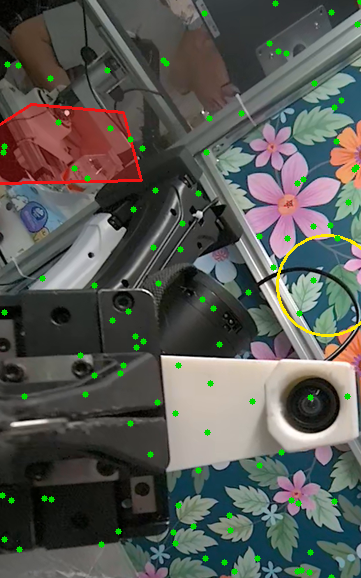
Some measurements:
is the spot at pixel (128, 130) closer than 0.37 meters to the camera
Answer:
No.
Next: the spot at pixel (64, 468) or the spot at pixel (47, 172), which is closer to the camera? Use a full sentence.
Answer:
When the spot at pixel (64, 468) and the spot at pixel (47, 172) are compared by distance to the camera, the closer is the spot at pixel (64, 468).
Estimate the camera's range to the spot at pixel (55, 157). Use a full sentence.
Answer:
The distance from the camera to the spot at pixel (55, 157) is 1.395 meters.
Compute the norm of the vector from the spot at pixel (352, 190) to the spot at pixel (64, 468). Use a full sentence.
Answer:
The straight-line distance between the spot at pixel (352, 190) and the spot at pixel (64, 468) is 0.636 meters.
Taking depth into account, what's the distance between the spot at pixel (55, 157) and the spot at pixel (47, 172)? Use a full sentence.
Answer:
As the crow flies, the spot at pixel (55, 157) to the spot at pixel (47, 172) is 0.077 meters.
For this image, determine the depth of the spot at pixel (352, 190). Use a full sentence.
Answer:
The spot at pixel (352, 190) lies at roughly 0.710 meters from the camera.
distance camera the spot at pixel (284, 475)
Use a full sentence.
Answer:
Looking through the camera, the spot at pixel (284, 475) is about 0.673 meters away.
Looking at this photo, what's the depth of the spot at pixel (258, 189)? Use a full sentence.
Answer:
The depth of the spot at pixel (258, 189) is 0.762 meters.
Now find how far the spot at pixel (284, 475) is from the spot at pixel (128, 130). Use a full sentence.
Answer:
In the real scene, the spot at pixel (128, 130) and the spot at pixel (284, 475) are separated by 0.627 meters, point to point.
